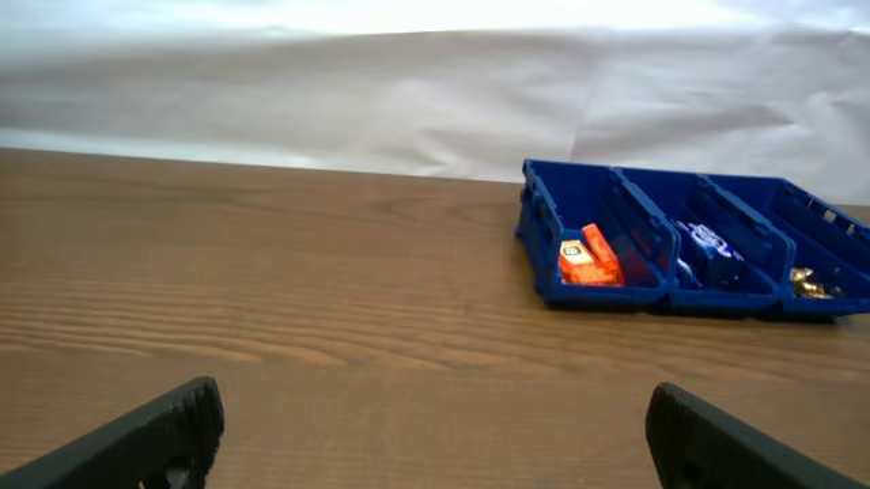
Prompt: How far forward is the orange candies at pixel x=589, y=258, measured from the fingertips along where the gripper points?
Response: 29.8 centimeters

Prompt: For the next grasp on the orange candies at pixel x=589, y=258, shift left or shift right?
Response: right

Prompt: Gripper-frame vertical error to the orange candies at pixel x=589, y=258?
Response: down: 11.9 centimeters

